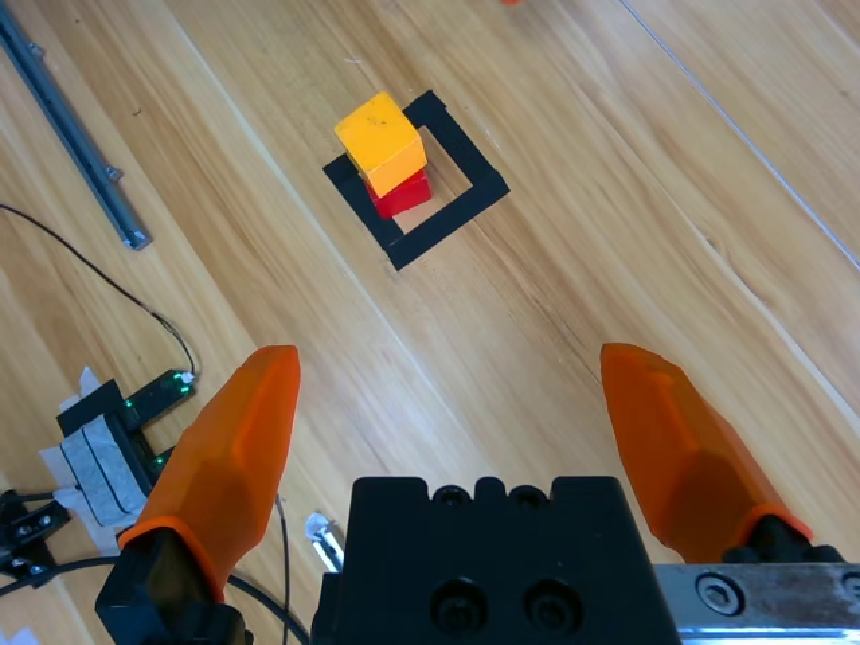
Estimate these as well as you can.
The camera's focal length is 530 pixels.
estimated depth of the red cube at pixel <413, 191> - 14.5 inches
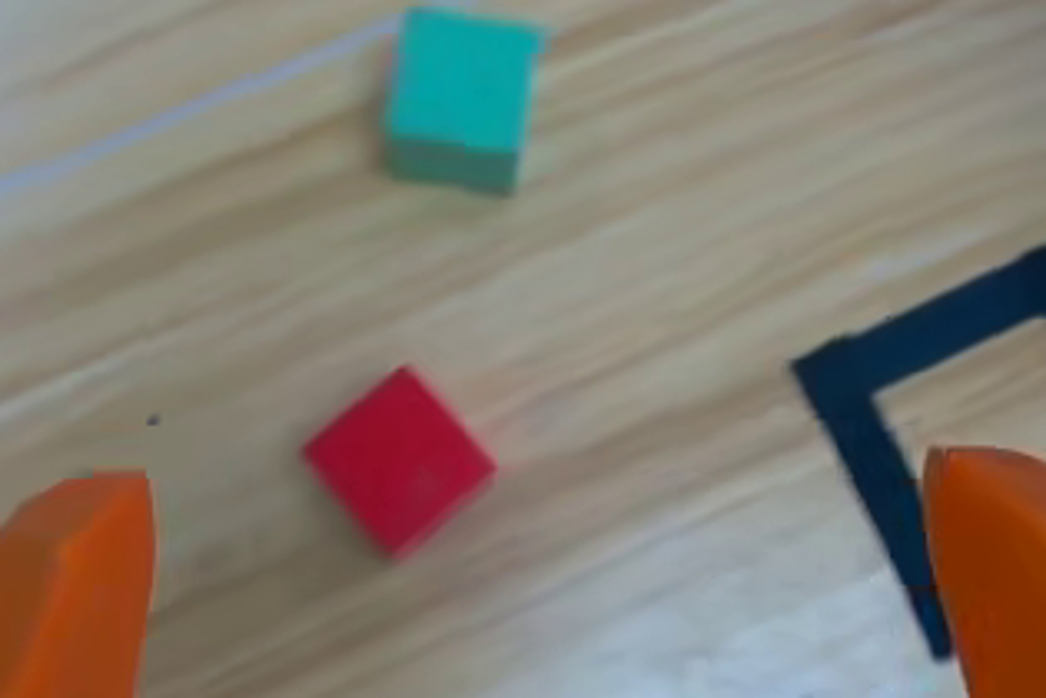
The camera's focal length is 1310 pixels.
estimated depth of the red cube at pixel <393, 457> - 14.4 inches
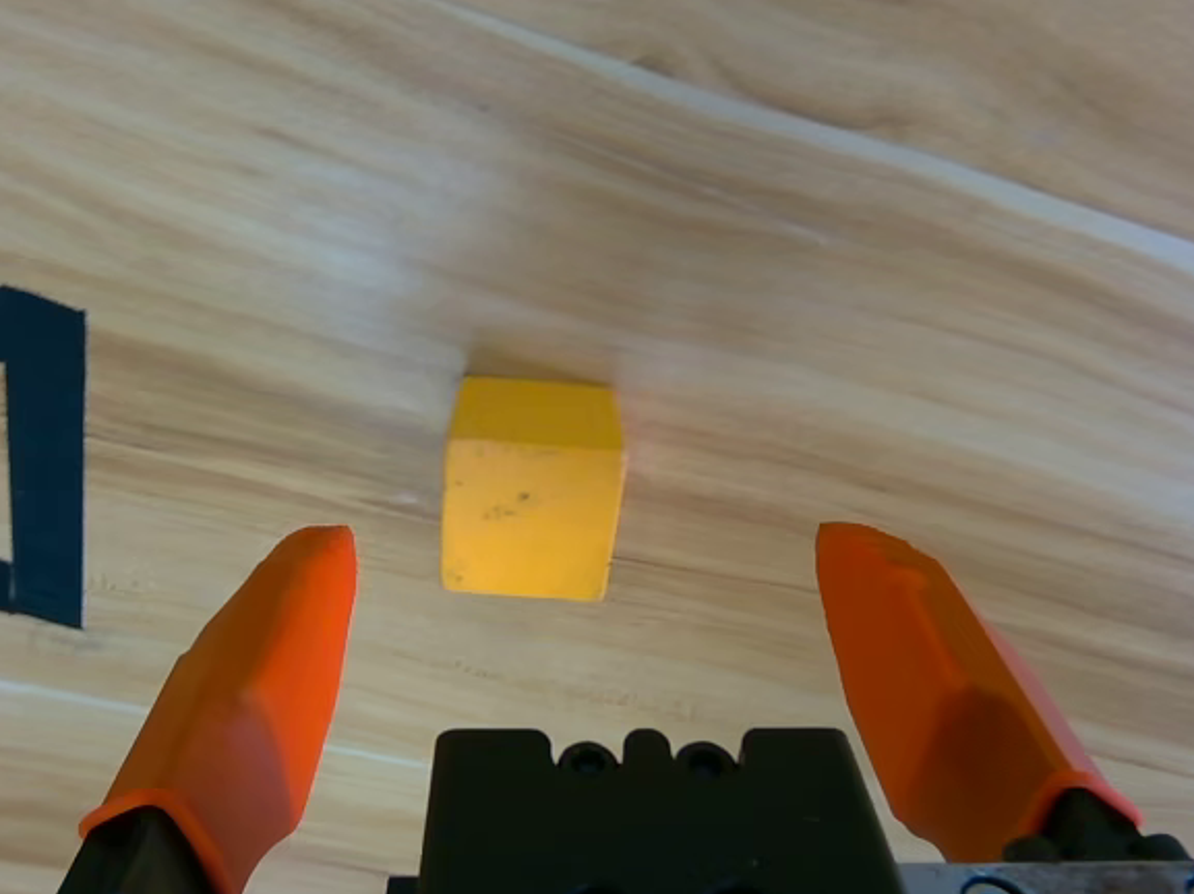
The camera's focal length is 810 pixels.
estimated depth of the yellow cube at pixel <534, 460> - 6.9 inches
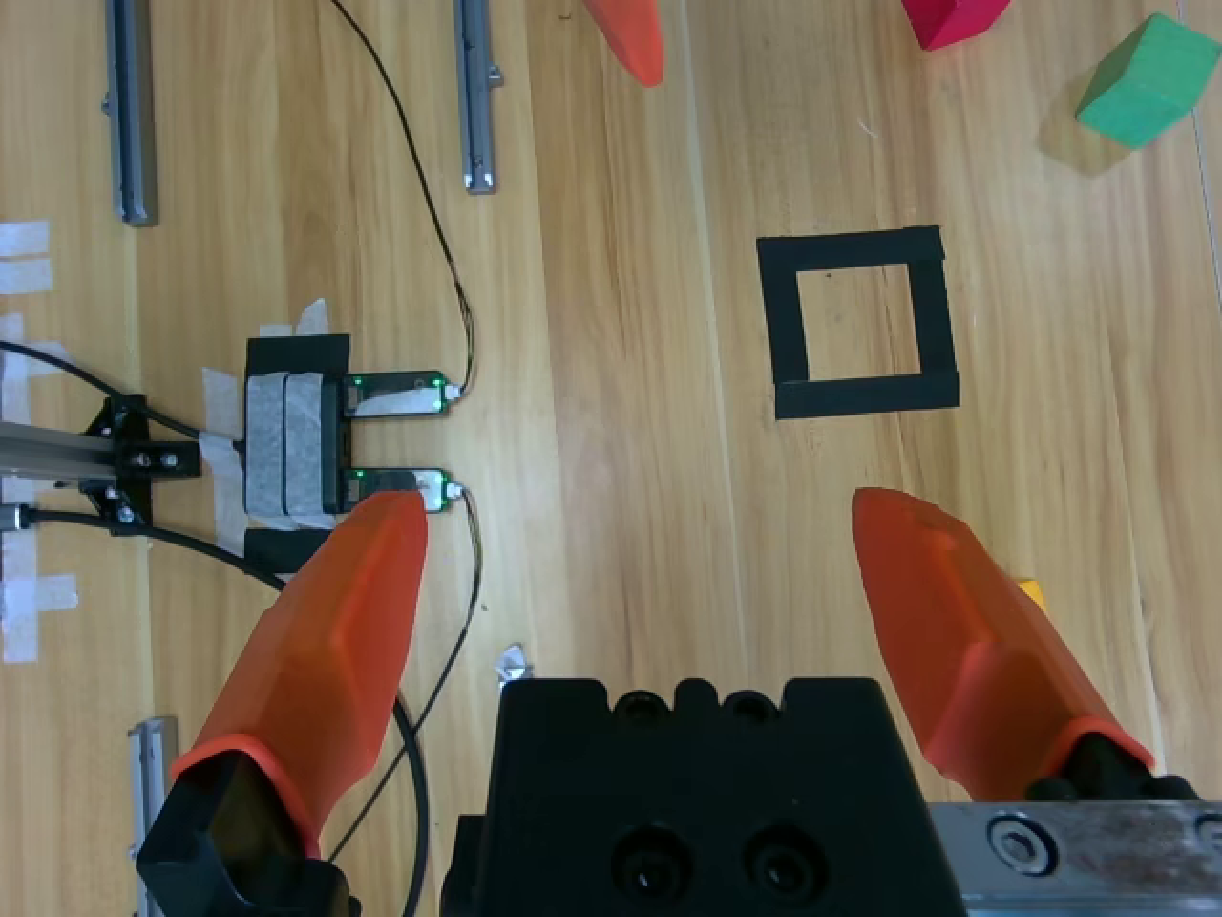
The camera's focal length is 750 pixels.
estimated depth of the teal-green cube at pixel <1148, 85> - 15.0 inches
